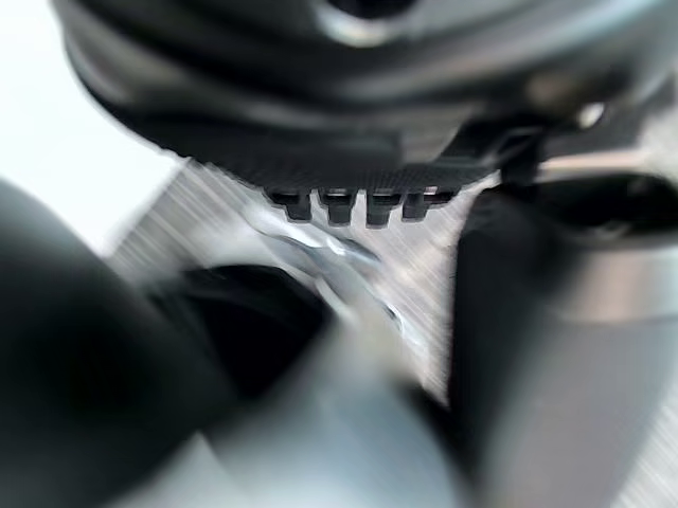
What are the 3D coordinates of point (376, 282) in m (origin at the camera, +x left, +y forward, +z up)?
(-0.049, 0.632, -0.023)

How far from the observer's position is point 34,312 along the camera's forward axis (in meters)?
0.08

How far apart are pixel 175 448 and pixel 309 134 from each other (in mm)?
69

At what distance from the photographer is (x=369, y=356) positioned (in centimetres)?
7.2

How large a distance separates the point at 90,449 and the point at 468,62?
9.3cm

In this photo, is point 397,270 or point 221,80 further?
point 397,270

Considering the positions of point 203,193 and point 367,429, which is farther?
point 203,193

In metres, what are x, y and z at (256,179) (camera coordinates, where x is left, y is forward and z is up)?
(0.021, 0.070, 0.020)

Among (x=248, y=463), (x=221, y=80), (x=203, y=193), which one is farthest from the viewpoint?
(x=203, y=193)

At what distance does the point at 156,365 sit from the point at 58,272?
0.122ft

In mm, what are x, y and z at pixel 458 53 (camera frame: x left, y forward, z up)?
(-13, 39, 27)

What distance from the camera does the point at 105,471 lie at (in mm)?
61

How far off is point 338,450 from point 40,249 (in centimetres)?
9.7

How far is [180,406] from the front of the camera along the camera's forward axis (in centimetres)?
7.7

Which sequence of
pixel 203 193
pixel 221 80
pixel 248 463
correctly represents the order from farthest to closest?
1. pixel 203 193
2. pixel 248 463
3. pixel 221 80

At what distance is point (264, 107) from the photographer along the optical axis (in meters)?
0.05

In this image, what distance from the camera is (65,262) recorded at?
8.9 cm

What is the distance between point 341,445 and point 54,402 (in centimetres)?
6.0

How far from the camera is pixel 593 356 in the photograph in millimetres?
44

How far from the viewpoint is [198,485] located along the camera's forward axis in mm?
63

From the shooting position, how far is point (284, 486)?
0.214 ft

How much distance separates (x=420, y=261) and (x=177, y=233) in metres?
0.48

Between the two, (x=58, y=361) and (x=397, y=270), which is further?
(x=397, y=270)
